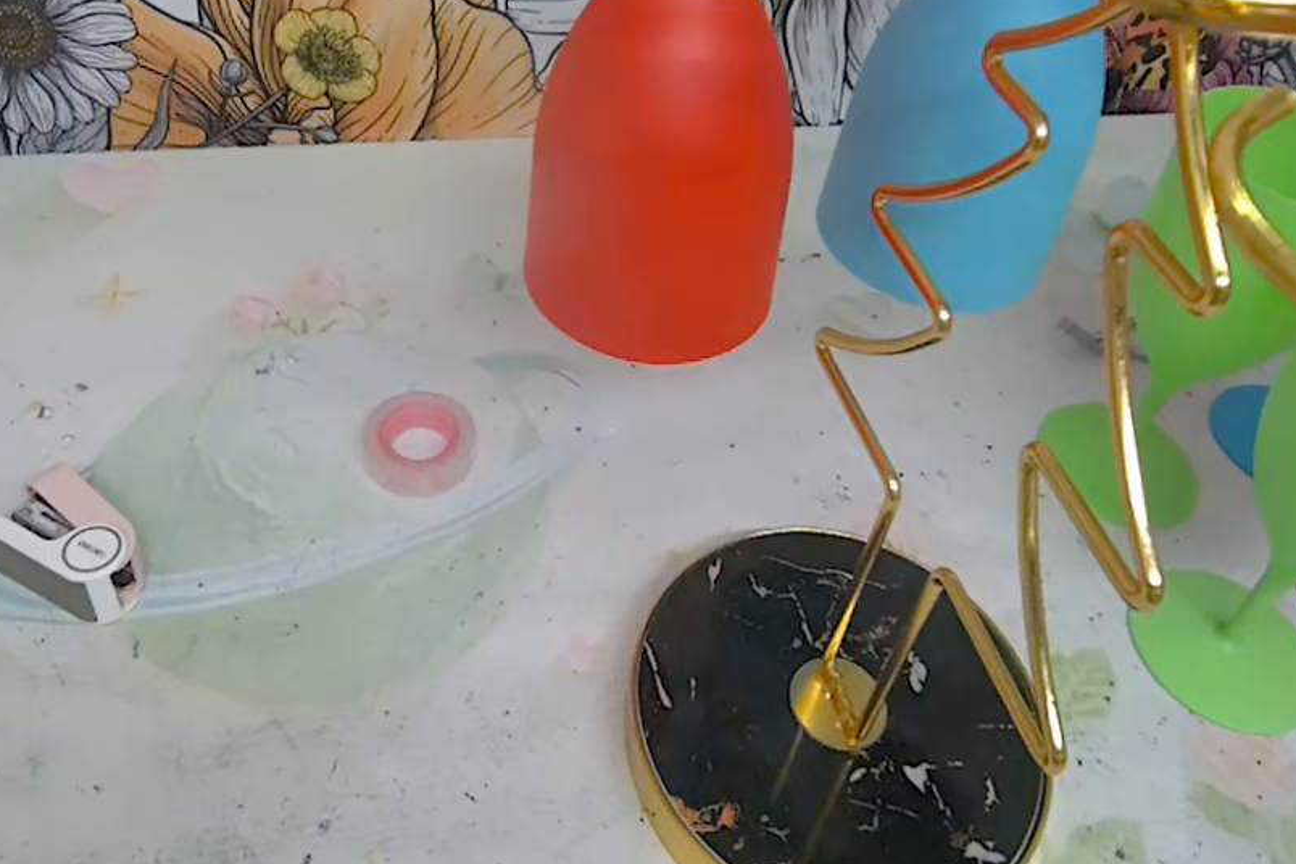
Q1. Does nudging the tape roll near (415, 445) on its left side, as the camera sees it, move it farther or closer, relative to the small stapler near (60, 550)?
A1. farther

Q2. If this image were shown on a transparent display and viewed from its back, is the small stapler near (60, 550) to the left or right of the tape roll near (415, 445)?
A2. right

